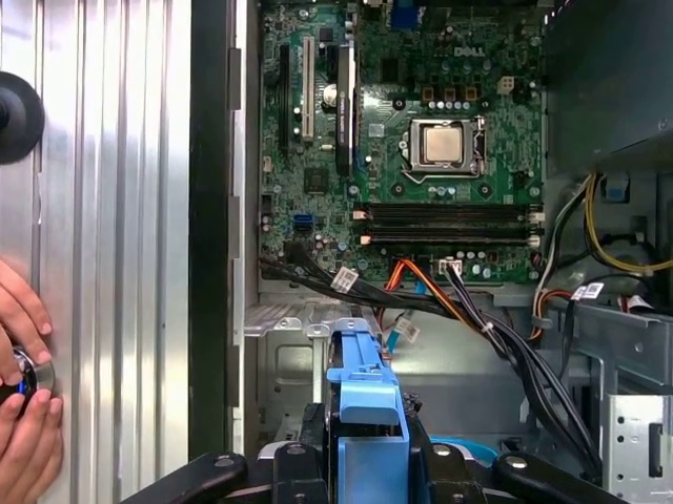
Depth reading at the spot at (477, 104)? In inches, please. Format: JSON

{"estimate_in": 14.2}

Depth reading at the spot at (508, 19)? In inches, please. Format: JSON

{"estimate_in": 14.1}

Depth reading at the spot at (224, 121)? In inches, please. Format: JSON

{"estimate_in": 8.1}

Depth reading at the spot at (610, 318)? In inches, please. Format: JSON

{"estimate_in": 10.2}

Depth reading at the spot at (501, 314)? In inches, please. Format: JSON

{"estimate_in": 14.6}

